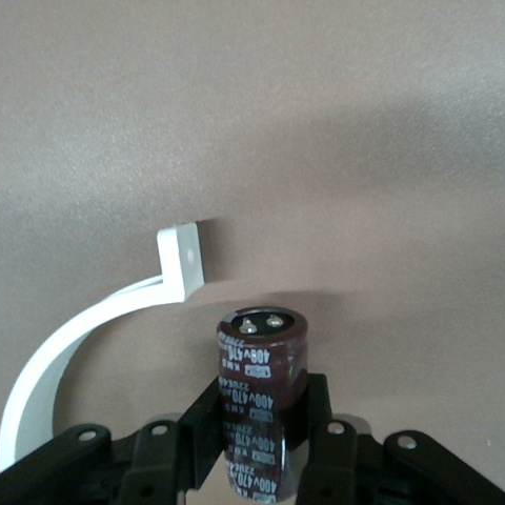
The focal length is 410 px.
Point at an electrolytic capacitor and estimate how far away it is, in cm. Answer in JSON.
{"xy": [262, 389], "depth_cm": 12.4}
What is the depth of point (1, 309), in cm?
16.8
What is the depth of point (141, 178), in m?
0.155
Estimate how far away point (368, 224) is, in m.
0.159
